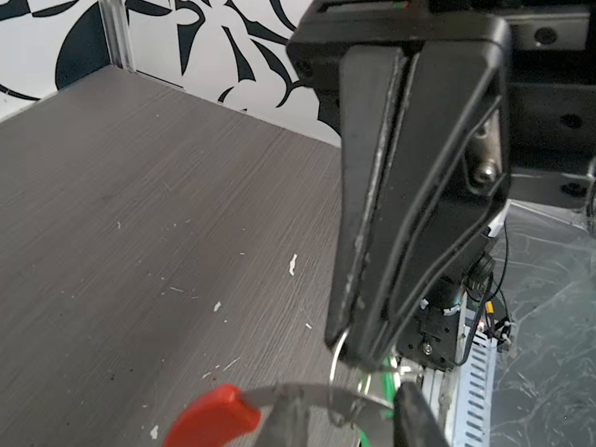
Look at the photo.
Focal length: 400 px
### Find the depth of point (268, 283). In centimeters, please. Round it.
55 cm

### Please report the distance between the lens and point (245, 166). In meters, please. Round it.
0.70 m

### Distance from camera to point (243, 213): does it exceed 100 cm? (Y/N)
N

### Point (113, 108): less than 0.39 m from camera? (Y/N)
N

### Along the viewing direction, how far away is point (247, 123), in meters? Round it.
0.79 m

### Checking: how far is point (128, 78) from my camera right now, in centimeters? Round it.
87 cm

